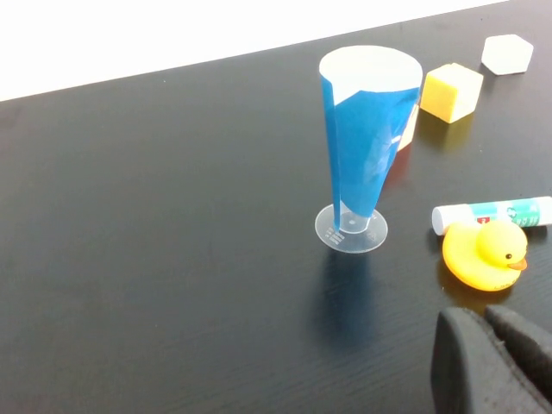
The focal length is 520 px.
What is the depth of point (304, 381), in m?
0.287
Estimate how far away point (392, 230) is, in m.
0.379
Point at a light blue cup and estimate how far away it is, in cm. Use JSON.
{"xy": [371, 82], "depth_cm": 29.1}
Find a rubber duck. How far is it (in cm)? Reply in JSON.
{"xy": [484, 254], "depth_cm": 31.9}
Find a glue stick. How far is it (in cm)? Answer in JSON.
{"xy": [528, 211], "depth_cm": 36.3}
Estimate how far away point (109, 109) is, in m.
0.529
